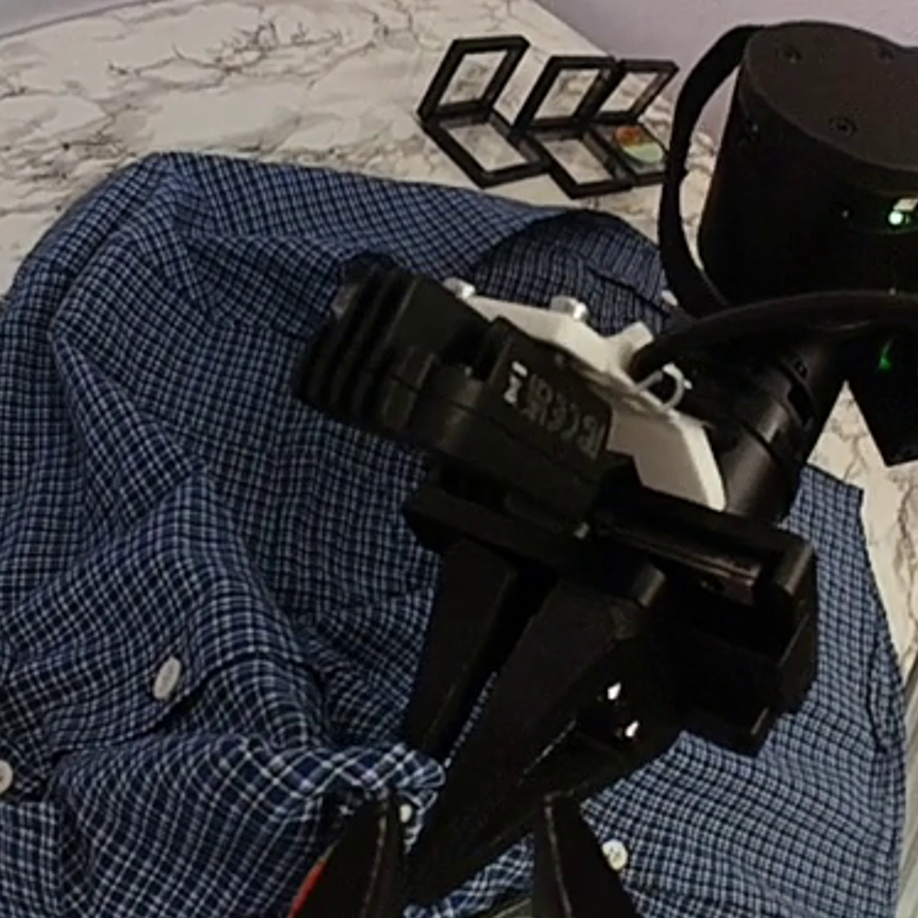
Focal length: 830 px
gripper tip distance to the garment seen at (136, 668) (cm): 16.5
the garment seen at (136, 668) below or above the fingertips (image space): above
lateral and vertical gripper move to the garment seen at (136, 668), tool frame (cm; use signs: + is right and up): -9.7, -7.8
